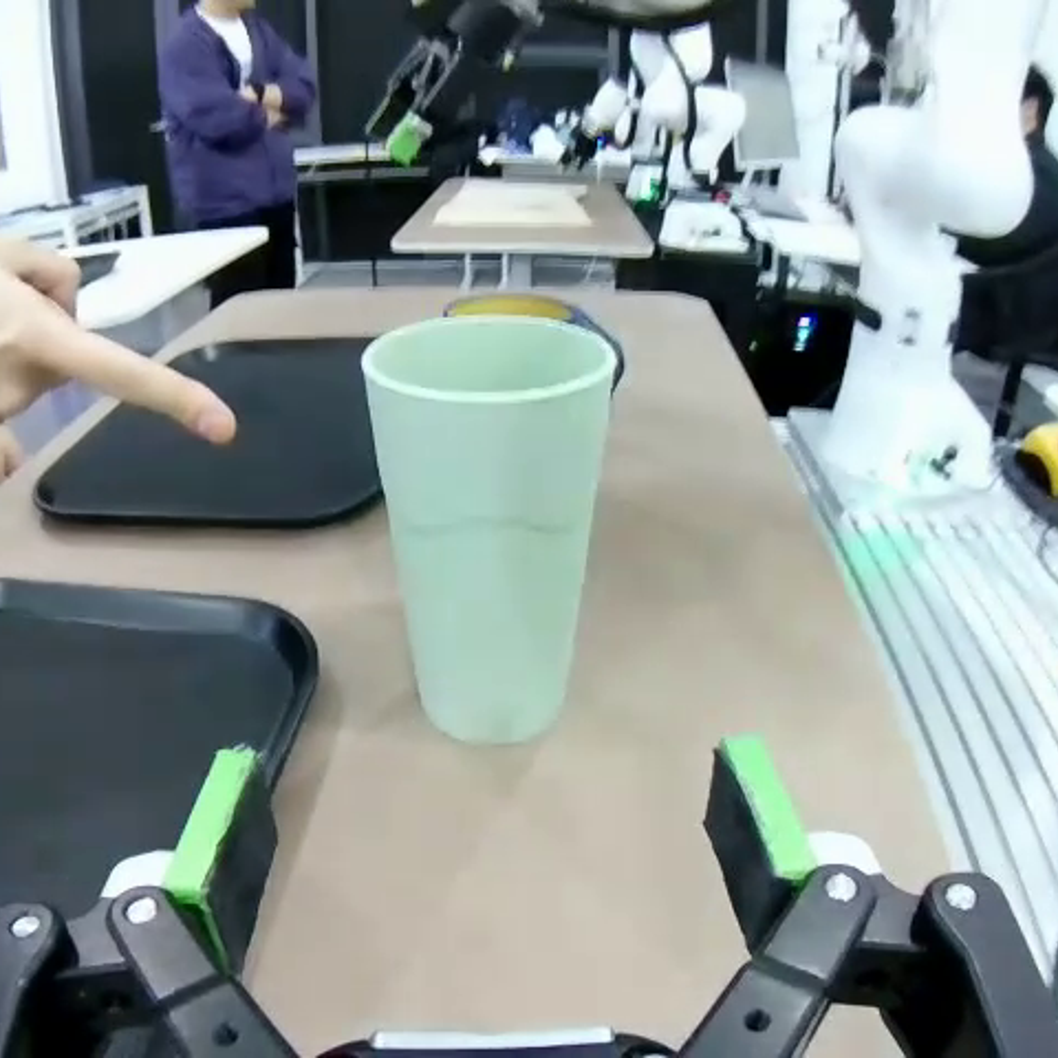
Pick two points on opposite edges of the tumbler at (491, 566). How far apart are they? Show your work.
True span: about 17.4 cm
Opposite edges: (491, 316), (491, 743)
Apparent span = 743 - 316 = 427 px
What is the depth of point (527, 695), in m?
0.317
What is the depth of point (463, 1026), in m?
0.224
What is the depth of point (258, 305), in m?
0.935
